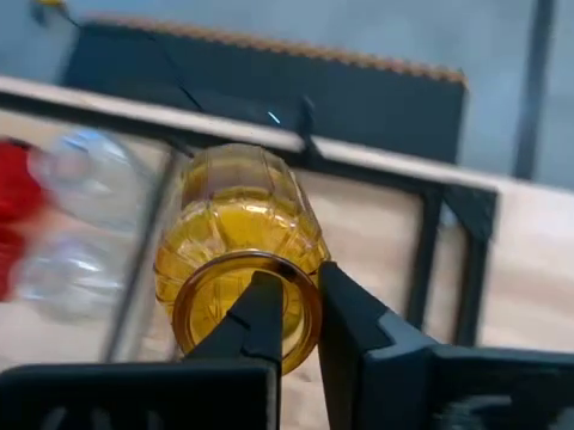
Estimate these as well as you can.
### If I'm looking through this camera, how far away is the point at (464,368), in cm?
I'd say 4.2 cm.

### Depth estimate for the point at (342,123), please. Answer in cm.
About 123.6 cm from the camera.

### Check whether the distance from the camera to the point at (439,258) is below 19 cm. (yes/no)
no

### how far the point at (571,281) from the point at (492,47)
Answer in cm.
Roughly 120.3 cm.

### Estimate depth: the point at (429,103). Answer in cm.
Somewhere near 123.4 cm.

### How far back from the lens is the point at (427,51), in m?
It's about 1.378 m away.

